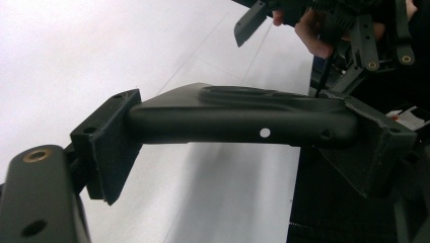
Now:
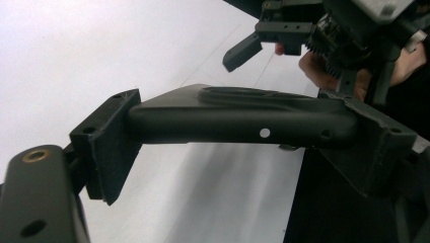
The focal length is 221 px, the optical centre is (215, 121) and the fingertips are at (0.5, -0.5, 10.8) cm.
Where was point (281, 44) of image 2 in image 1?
[281, 11]
